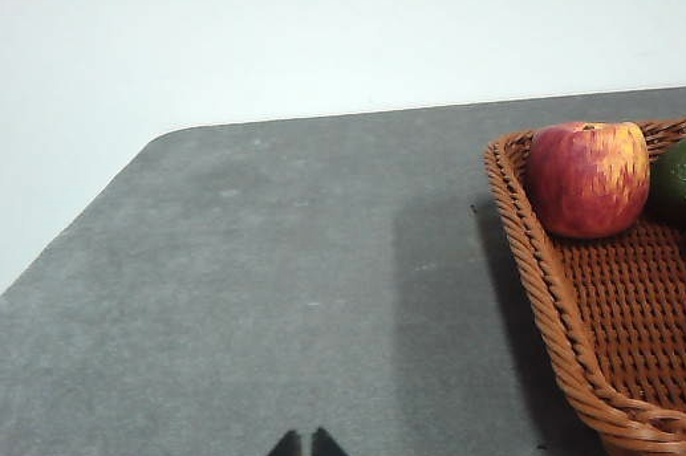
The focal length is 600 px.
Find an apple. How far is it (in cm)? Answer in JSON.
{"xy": [587, 169], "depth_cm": 34.4}
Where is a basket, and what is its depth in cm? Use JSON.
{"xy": [622, 302], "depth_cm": 32.4}
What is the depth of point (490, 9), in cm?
63.1
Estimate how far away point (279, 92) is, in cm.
69.4
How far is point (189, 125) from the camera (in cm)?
72.4
